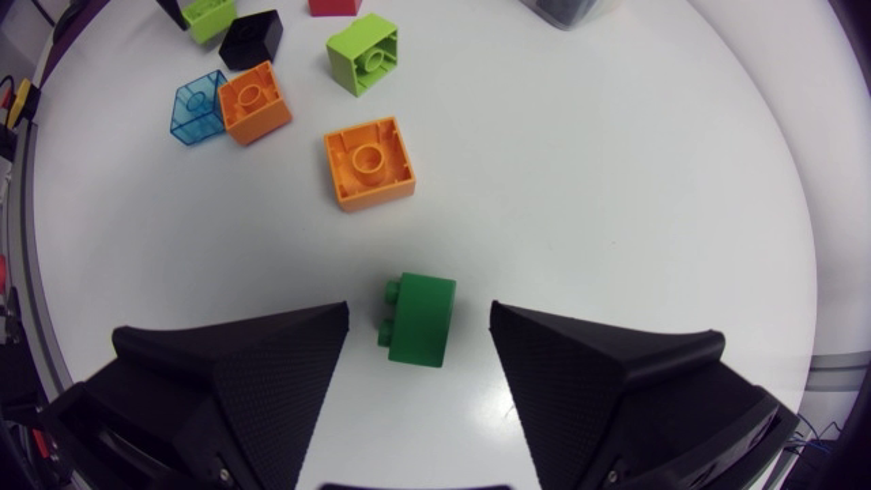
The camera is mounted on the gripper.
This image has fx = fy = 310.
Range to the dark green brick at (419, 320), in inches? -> ~4.1in
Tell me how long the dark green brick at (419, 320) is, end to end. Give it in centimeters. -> ~3.2cm
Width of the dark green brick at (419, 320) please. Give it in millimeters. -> ~20mm
